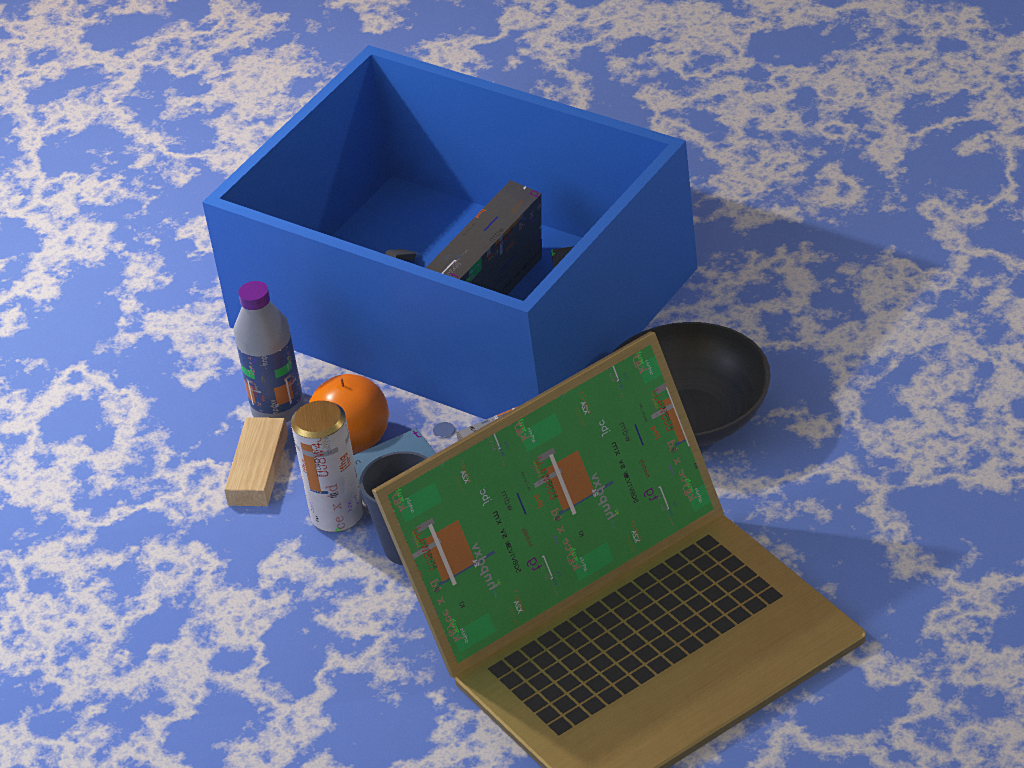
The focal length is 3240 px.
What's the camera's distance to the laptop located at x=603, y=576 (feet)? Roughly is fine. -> approx. 10 feet
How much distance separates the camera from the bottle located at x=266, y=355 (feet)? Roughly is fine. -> approx. 11 feet
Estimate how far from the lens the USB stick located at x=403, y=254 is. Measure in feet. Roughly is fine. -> approx. 11 feet
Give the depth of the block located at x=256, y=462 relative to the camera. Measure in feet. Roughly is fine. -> approx. 11 feet
